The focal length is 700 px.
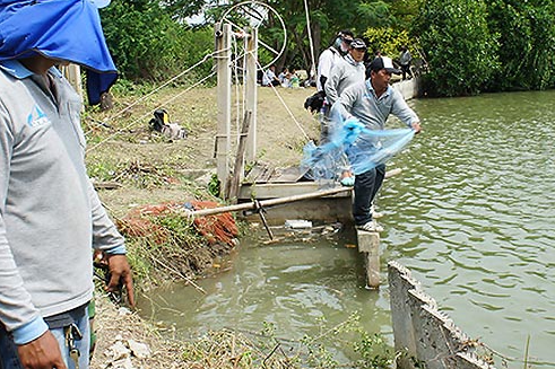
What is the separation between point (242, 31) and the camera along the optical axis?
30.0 ft

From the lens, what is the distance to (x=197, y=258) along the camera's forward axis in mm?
7047

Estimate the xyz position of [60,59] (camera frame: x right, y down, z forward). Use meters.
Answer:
(-0.66, -0.38, 2.15)

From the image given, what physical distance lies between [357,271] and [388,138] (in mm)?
1472

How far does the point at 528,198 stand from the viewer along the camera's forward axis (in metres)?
10.9

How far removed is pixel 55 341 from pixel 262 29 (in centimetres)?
2360

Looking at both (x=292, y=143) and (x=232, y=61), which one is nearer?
(x=232, y=61)

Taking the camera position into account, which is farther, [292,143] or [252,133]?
[292,143]

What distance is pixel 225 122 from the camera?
27.5 feet

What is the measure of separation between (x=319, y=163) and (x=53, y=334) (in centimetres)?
601

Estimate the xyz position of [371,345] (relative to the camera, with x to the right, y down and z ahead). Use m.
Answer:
(0.71, 1.22, 5.31)

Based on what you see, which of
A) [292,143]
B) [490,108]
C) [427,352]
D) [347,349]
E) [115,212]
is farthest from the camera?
[490,108]

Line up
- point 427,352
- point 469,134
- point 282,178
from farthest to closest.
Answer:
1. point 469,134
2. point 282,178
3. point 427,352

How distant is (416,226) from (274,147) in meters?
4.02

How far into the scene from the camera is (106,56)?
7.73 feet

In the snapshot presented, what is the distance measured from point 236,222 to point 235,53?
9.83 feet

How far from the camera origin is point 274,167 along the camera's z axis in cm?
983

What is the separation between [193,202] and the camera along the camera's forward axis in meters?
7.56

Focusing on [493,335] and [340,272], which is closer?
[493,335]

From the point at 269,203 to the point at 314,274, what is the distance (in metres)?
0.88

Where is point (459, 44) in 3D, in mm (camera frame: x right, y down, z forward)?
(7309, -5628, 27875)

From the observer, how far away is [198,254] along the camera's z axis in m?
7.10

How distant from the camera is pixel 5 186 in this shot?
201 cm
